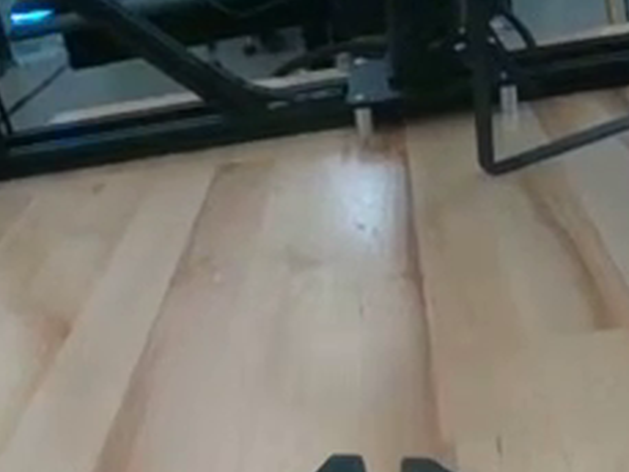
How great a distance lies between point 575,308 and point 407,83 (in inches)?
12.46

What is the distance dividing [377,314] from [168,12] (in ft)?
2.229

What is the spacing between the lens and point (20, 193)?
27.16 inches

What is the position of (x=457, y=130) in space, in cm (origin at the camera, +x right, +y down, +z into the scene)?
(10.1, -7.3, 64.7)

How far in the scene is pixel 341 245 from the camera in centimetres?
50.7

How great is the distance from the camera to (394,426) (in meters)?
0.346

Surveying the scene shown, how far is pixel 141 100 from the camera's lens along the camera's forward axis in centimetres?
87.7

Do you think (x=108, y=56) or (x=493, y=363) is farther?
(x=108, y=56)

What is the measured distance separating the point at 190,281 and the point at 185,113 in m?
0.272

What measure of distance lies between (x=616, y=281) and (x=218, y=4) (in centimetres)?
70.1

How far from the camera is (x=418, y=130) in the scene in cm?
66.2

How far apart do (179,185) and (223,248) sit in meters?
0.130

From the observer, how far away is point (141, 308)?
18.78 inches

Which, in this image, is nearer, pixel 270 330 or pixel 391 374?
pixel 391 374

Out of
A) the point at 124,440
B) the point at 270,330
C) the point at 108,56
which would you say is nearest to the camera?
the point at 124,440

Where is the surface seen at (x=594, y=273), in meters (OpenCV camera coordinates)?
(0.134, 0.019, 0.429)

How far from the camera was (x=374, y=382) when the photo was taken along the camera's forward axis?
374mm

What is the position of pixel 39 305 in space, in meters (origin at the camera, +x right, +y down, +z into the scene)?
(-0.156, 0.040, 0.502)

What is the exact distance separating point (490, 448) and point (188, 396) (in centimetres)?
13.8

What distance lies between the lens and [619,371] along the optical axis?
0.354 meters

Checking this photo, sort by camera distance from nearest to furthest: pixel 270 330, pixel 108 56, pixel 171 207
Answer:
pixel 270 330 → pixel 171 207 → pixel 108 56

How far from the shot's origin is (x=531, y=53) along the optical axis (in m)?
0.716

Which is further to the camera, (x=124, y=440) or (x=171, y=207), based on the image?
(x=171, y=207)
